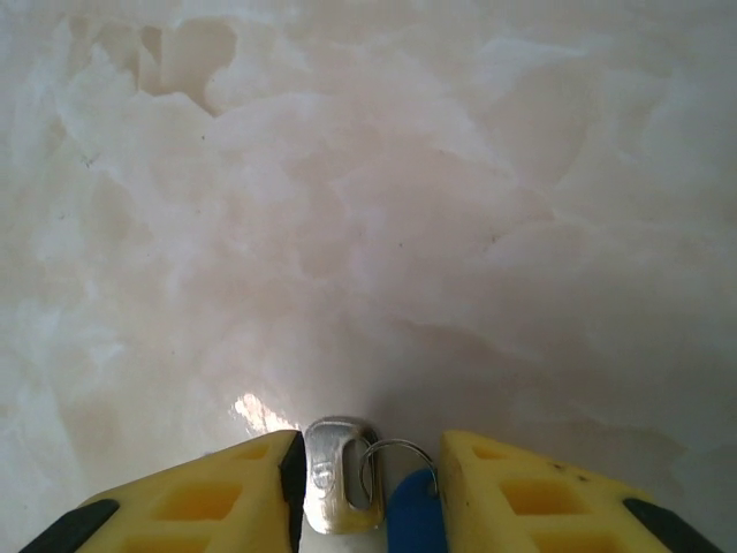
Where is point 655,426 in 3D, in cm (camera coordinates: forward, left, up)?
(8.3, -5.3, -2.7)

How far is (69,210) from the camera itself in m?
0.15

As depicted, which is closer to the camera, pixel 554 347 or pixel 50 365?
pixel 554 347

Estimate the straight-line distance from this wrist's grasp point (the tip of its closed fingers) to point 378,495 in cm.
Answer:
1.4

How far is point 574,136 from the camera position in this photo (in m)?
0.09

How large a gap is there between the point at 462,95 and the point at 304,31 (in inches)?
1.91

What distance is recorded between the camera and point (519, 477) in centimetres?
7.1

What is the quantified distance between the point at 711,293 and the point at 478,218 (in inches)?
1.76

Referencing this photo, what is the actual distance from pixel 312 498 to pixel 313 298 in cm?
4.6

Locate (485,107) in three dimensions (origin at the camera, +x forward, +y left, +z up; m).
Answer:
(0.100, -0.026, 0.038)

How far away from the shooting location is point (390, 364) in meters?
0.10

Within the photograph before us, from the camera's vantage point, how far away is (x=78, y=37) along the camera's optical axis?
154mm

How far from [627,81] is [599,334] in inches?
2.00

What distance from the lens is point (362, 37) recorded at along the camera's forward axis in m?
0.11

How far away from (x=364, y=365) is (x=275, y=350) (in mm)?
24

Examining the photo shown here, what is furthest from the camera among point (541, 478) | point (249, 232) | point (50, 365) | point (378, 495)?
point (50, 365)

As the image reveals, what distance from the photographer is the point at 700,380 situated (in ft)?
0.27

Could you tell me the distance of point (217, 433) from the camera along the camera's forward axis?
0.12 meters

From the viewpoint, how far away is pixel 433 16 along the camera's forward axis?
0.11 metres

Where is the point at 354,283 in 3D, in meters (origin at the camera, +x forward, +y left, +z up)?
(0.108, 0.003, -0.001)

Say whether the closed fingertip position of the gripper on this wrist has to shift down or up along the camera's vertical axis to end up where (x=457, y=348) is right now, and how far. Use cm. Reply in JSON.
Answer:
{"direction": "up", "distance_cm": 2.1}

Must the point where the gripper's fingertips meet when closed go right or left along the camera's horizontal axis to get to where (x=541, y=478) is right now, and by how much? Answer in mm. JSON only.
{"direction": "right", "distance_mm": 26}

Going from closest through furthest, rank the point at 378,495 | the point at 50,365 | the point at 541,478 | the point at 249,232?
the point at 541,478, the point at 378,495, the point at 249,232, the point at 50,365

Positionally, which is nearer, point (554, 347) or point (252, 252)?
point (554, 347)

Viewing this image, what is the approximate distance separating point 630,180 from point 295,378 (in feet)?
0.28

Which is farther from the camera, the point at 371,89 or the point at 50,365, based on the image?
the point at 50,365

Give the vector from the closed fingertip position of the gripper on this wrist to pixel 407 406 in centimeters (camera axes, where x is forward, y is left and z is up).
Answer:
(0.7, -0.8, 0.8)
